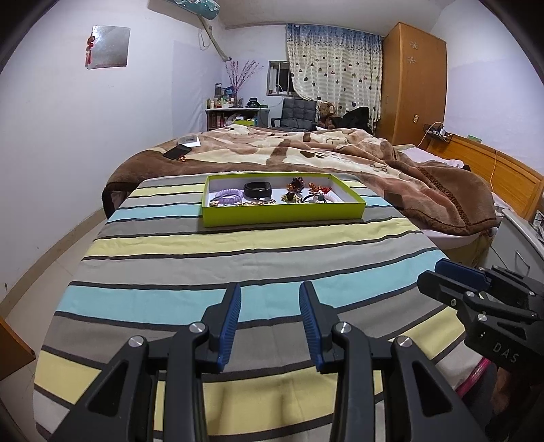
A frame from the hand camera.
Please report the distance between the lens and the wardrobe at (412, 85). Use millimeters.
1256 millimeters.

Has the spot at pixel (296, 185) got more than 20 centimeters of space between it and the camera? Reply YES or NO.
YES.

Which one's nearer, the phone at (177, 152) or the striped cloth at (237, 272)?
The striped cloth.

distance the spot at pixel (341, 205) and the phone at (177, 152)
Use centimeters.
84.0 centimeters.

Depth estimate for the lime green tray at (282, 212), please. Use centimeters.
31.6 centimeters.

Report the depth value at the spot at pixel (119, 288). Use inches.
7.5 inches.

